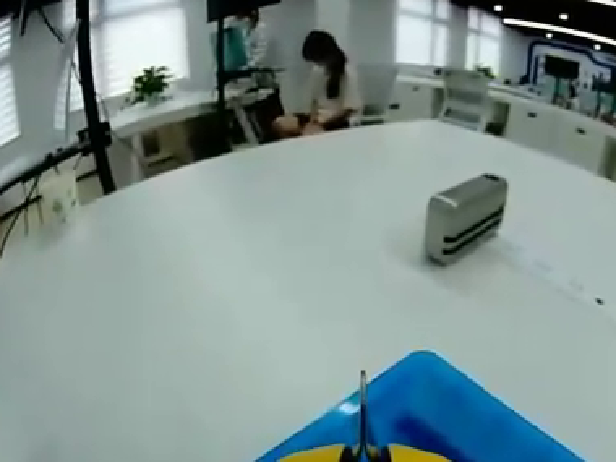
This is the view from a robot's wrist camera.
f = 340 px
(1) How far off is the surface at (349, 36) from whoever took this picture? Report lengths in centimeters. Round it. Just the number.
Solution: 347
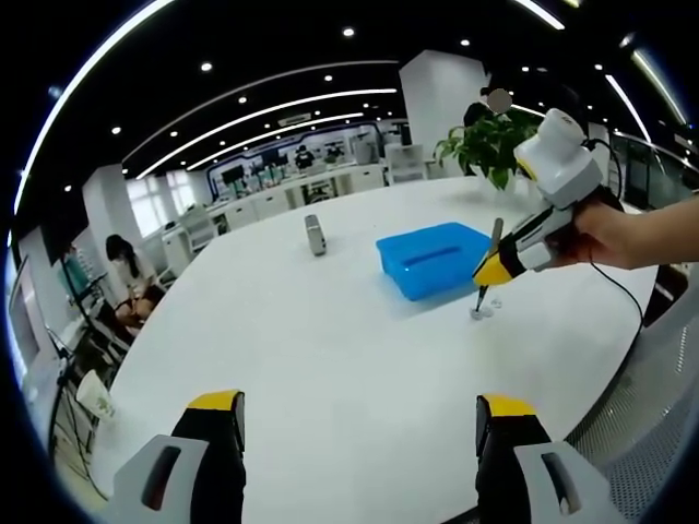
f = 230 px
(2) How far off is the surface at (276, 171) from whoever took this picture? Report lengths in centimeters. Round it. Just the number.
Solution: 467
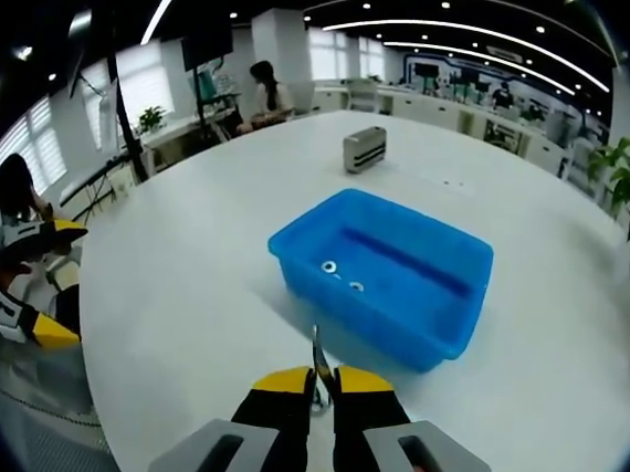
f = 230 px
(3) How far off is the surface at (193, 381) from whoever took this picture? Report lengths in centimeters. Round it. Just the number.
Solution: 14
